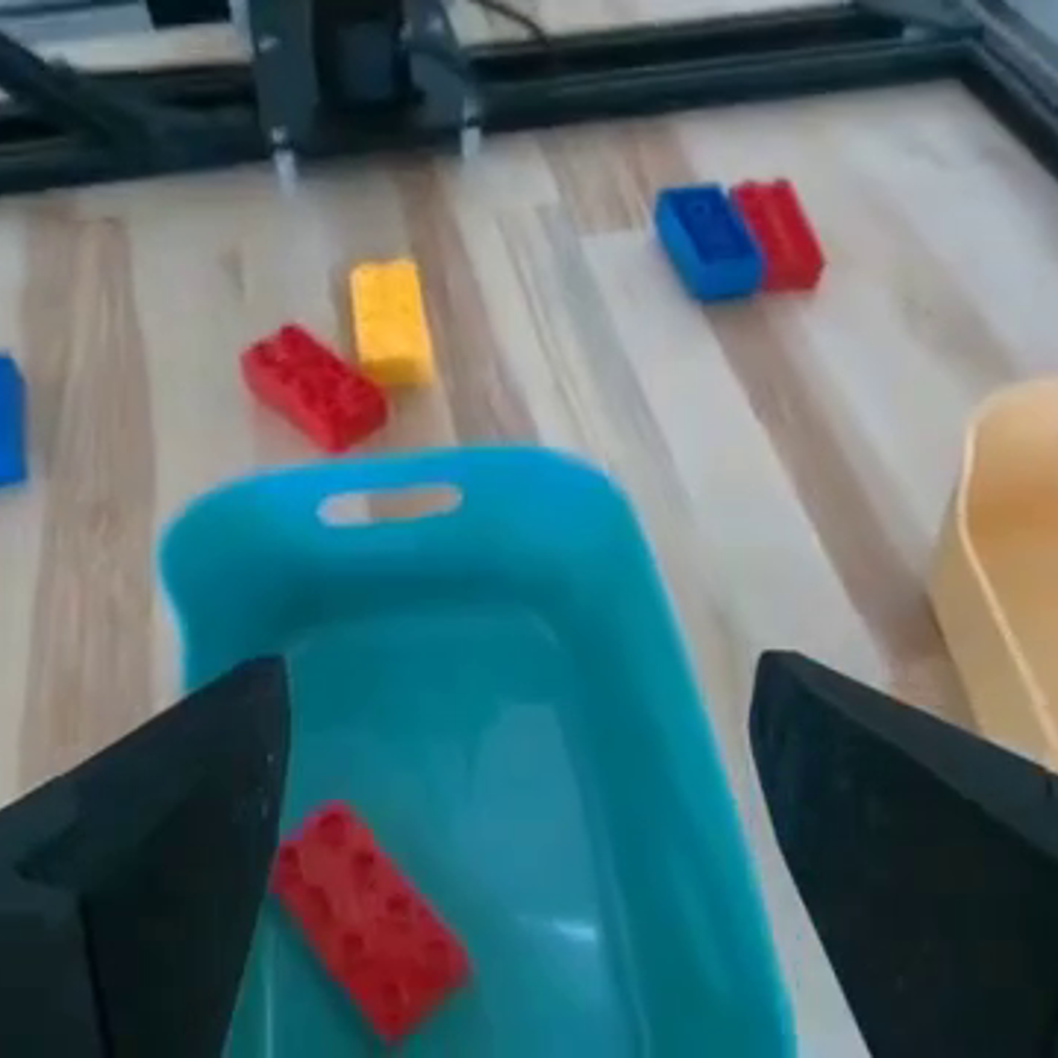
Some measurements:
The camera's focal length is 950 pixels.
The real-world width of the blue block @ (703,233) is close to 1.5 in.
Of the red block @ (392,953) and the teal bin, the one in front from the camera's view is the red block.
The scene depth at the blue block @ (703,233) is 18.2 in.
